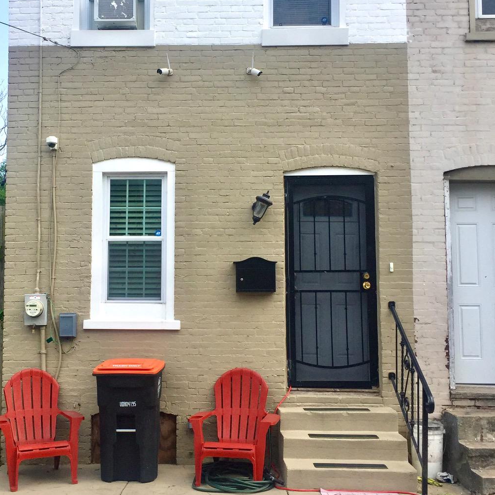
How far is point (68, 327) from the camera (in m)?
6.95
